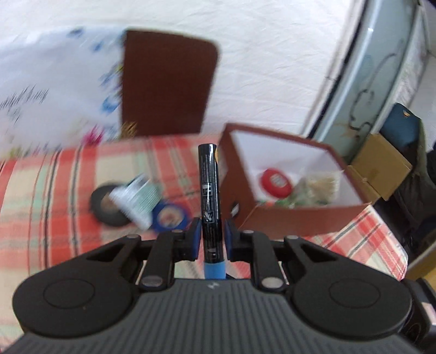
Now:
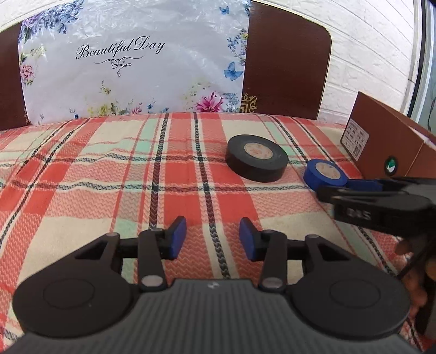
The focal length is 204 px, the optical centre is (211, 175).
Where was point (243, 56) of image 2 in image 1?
[119, 88]
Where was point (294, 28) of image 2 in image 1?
[173, 49]
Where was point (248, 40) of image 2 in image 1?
[124, 72]
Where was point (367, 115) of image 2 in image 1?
[228, 151]
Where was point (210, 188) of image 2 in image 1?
[77, 241]
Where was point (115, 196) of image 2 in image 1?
[26, 252]
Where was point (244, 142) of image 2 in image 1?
[101, 197]
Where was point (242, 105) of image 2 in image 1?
[124, 131]
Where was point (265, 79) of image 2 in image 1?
[141, 107]
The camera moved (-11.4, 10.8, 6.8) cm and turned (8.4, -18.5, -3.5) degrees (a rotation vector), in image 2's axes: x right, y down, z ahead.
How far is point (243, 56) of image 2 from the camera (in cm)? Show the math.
Same point in image 1: (119, 88)
Lens distortion: too large to triangulate
Depth ≈ 34.0 cm
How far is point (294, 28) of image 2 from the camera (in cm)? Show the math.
Same point in image 1: (173, 49)
Lens distortion: too large to triangulate
Depth ≈ 31.5 cm
